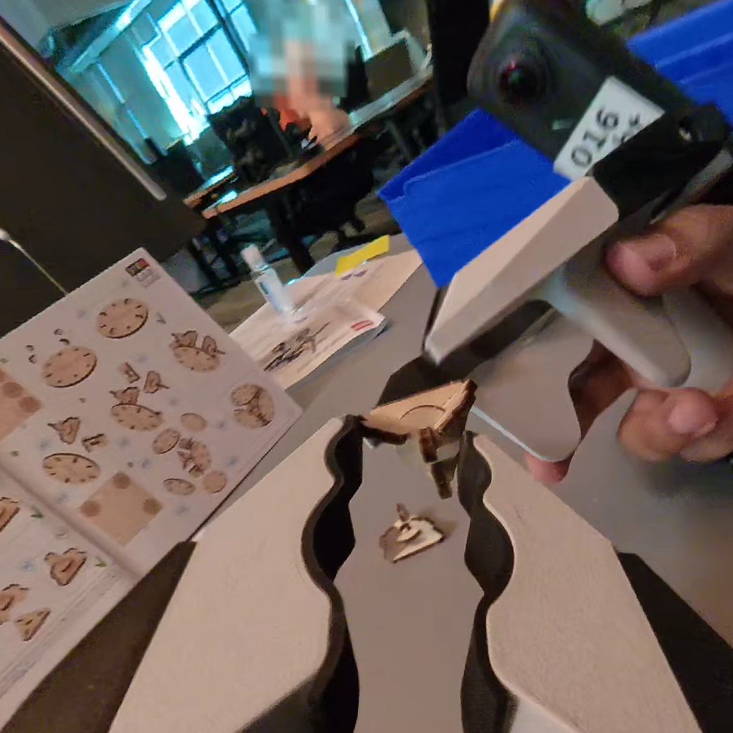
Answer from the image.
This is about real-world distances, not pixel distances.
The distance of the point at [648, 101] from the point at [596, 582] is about 20.8 cm.
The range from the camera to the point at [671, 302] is 19.4 cm.
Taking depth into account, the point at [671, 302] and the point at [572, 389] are 4.5 cm apart.
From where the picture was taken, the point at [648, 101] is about 22.8 cm away.
